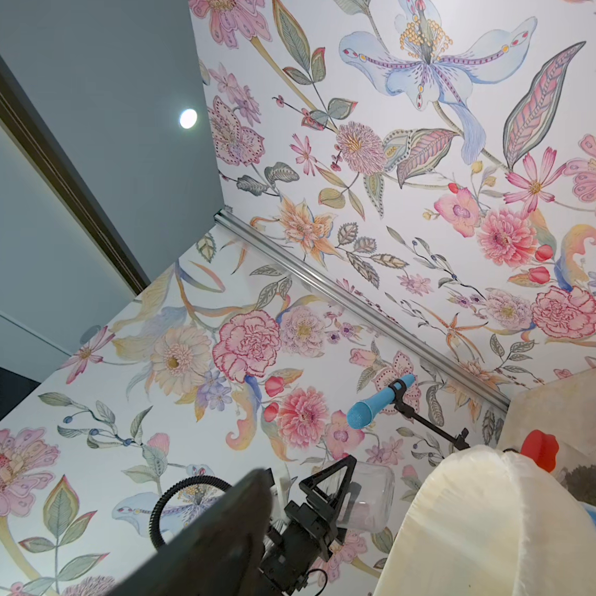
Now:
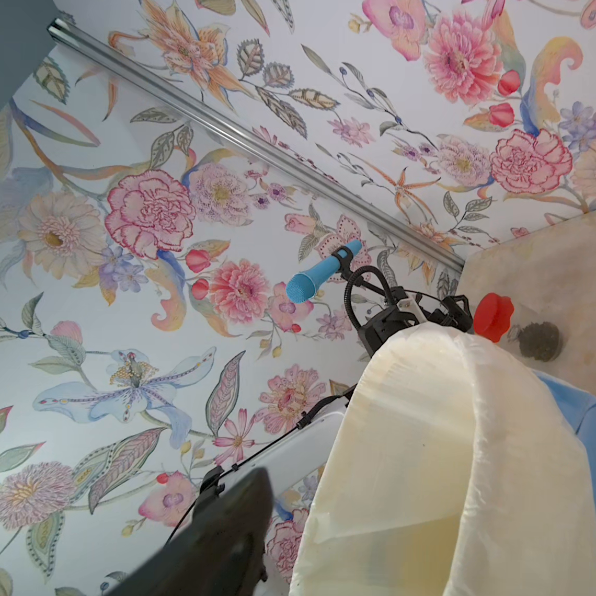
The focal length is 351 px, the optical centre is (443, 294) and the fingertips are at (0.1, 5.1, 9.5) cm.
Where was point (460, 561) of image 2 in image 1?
out of view
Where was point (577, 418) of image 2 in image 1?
out of view
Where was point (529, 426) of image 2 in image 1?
[568, 537]
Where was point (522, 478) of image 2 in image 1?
[563, 585]
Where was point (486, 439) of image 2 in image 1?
[530, 540]
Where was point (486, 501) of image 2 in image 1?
[531, 594]
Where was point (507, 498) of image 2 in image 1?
out of view
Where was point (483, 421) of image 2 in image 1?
[526, 523]
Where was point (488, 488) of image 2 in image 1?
[532, 582]
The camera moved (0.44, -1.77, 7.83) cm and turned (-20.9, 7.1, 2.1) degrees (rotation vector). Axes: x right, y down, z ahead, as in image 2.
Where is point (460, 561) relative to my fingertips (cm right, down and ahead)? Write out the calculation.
Same point in image 1: out of view, so can't triangulate
Depth by eye ≈ 16.4 cm
Right of the camera ≈ 0.8 cm
Down from the camera ≈ 11.7 cm
From the fingertips = (right, down, depth) - fingertips = (0.8, 11.7, 16.4) - (0.1, 5.1, 9.5) = (0.7, 6.6, 6.9) cm
Between the fingers? no
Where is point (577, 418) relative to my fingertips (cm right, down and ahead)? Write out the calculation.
Same point in image 1: out of view, so can't triangulate
Depth by eye ≈ 23.5 cm
Right of the camera ≈ 9.0 cm
Down from the camera ≈ 7.8 cm
From the fingertips = (right, down, depth) - fingertips = (9.0, 7.8, 23.5) - (0.1, 5.1, 9.5) = (8.9, 2.7, 14.0) cm
Between the fingers? no
